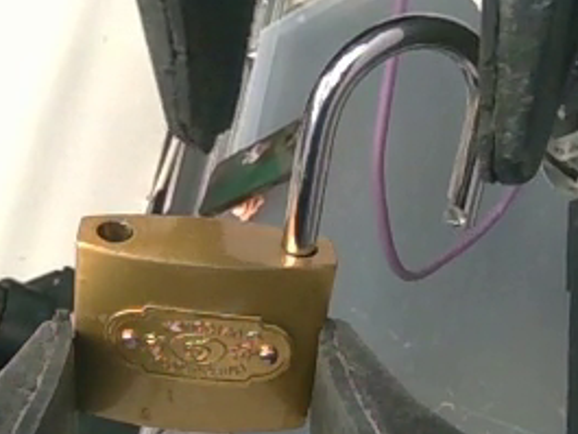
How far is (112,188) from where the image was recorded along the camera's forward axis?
260.9cm

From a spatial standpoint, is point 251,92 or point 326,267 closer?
point 326,267

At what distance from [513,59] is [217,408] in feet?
0.222

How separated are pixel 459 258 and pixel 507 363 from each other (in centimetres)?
9.8

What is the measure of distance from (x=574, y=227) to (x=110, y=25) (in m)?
2.315

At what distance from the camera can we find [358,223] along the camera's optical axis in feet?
2.591

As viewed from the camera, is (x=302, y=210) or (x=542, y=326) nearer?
(x=302, y=210)

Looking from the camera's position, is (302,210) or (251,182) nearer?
(302,210)

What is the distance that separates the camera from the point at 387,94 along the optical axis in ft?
2.718

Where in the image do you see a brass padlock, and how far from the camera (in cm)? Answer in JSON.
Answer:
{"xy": [203, 328], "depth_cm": 13.6}

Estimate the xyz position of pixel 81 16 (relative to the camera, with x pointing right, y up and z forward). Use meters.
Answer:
(-0.599, 0.577, 2.677)

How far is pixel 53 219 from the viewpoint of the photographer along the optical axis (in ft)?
8.073

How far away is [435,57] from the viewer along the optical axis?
806mm

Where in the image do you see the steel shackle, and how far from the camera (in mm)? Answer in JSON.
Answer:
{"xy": [312, 162], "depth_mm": 131}

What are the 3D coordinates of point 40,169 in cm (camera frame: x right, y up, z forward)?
(-66.3, 12.8, 246.7)

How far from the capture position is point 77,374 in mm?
134

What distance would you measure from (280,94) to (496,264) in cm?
39.2

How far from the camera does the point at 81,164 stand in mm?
2557

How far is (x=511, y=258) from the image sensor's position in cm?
64.5
